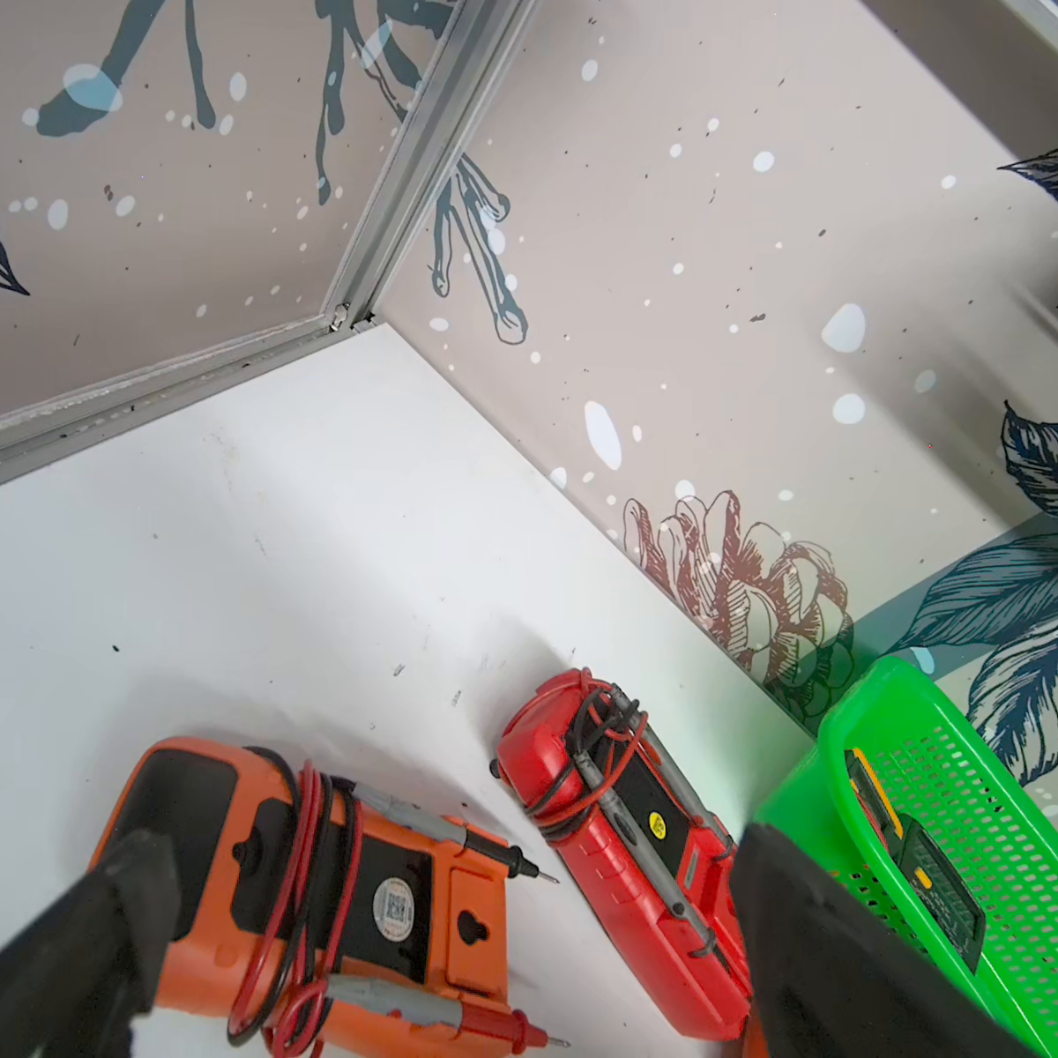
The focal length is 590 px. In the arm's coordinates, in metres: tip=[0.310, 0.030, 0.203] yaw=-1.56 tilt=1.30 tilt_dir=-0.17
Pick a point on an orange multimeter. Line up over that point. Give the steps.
Orange multimeter: at (335, 879)
Where the gripper would land: (201, 992)
Error right in the picture: about 0.039 m
Error up in the picture: about 0.035 m
Picture right, in the arm's axes = (cos(yaw), sin(yaw)) = (cos(-1.56), sin(-1.56)) = (0.011, -1.000)
Picture up, in the arm's axes = (-sin(yaw), cos(yaw)) = (1.000, 0.011)
Move = error right * picture right + error up * picture up = 0.039 * (0.011, -1.000) + 0.035 * (1.000, 0.011) = (0.035, -0.039) m
Goal = tip + move = (0.310, 0.030) + (0.035, -0.039) = (0.345, -0.009) m
Length of the move = sqrt(0.035^2 + (-0.039)^2) = 0.052 m
Lined up to begin with (within 0.02 m)? 0.052 >= 0.02, so no
